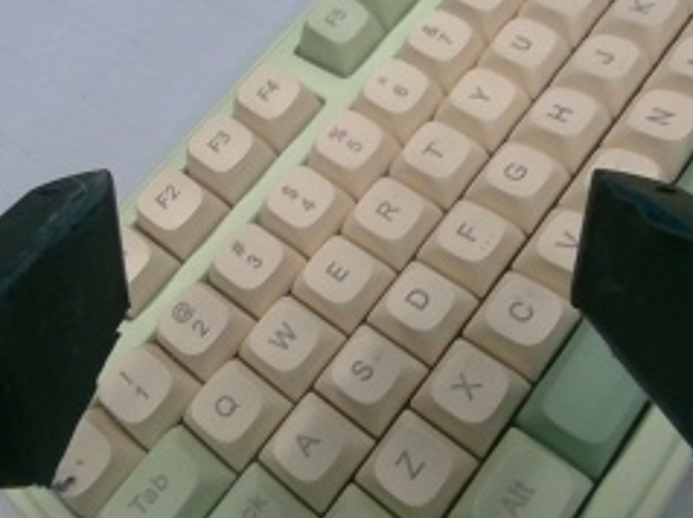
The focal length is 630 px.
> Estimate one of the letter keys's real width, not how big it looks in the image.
0.6 inches.
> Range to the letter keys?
5.7 inches.
